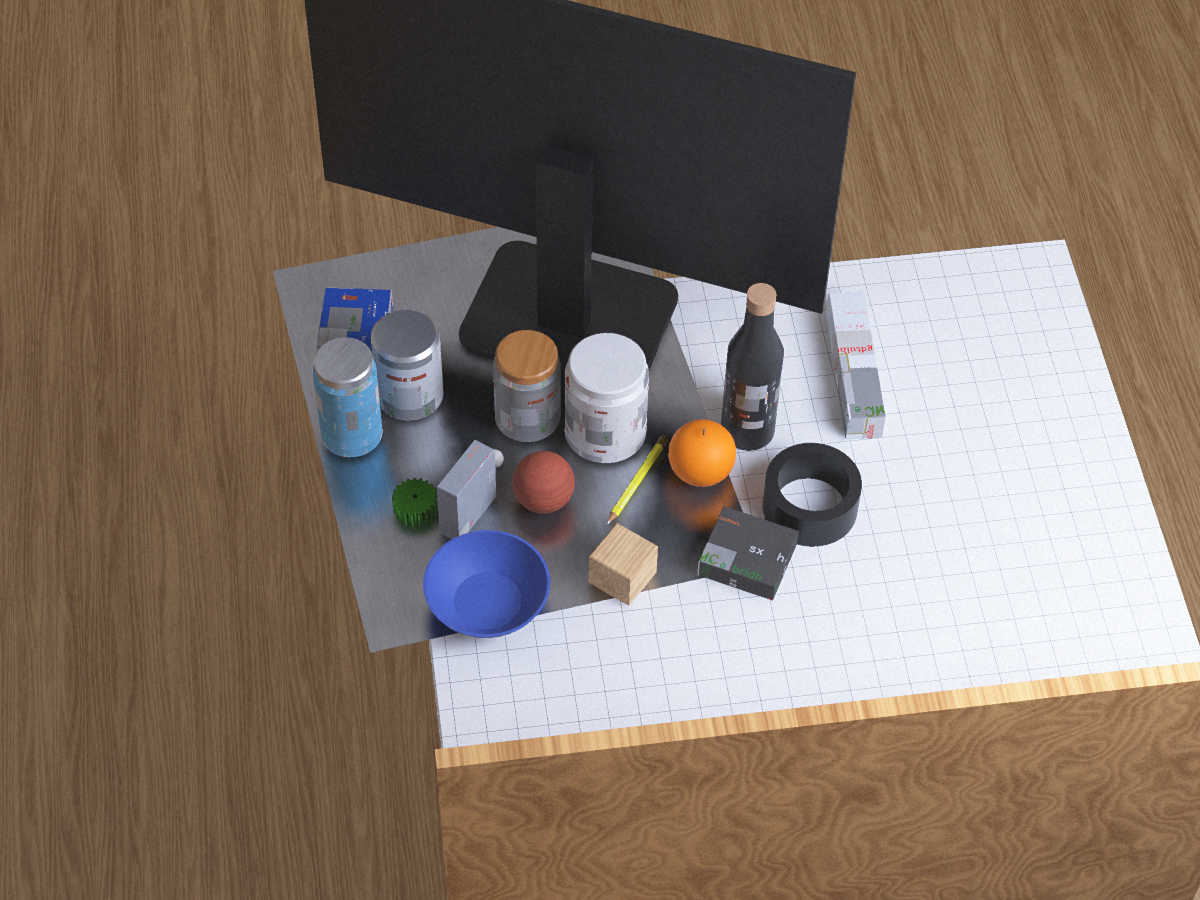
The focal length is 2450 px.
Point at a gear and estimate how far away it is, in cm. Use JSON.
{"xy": [415, 502], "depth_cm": 260.8}
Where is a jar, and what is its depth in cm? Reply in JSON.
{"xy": [606, 398], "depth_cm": 257.5}
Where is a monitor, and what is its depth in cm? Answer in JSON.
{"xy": [587, 154], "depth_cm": 255.6}
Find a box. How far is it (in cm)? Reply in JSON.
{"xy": [855, 365], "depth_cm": 270.5}
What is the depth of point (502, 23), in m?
2.45
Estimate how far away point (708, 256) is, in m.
2.62
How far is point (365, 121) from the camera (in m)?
2.63
